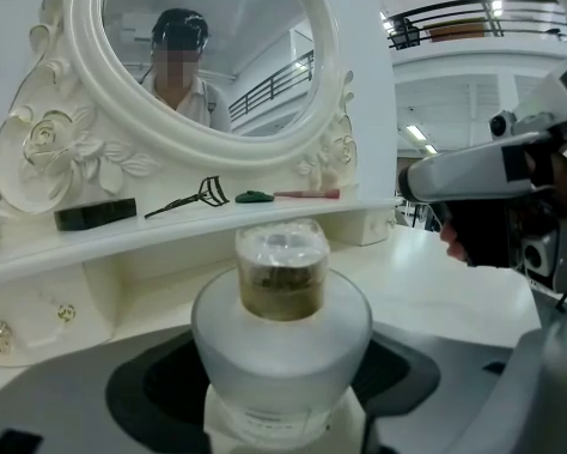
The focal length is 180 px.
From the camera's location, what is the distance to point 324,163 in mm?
372

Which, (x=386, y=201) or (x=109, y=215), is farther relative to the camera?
(x=386, y=201)

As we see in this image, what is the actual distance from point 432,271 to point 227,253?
1.024ft

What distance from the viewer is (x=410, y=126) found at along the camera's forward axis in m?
3.301

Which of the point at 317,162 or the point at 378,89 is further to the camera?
the point at 378,89

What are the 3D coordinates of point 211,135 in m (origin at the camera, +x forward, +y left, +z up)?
(0.209, 0.092, 0.118)

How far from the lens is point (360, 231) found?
0.331 m

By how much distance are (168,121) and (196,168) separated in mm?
67

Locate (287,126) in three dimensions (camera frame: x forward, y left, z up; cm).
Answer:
(32.6, -0.9, 19.5)

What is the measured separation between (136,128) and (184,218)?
135 mm

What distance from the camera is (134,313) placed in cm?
13.3

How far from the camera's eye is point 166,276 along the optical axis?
0.667 feet

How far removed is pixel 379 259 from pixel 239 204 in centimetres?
23.8

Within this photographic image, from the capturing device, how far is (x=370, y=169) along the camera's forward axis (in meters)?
0.546

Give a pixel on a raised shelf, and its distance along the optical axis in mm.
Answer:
(130, 237), 91 mm

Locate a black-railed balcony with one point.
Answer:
(464, 11)

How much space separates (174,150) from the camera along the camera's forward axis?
18.6cm

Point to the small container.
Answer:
[279, 337]

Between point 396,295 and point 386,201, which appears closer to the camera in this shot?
point 396,295

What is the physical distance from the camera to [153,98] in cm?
15.5

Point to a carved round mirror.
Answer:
[263,32]
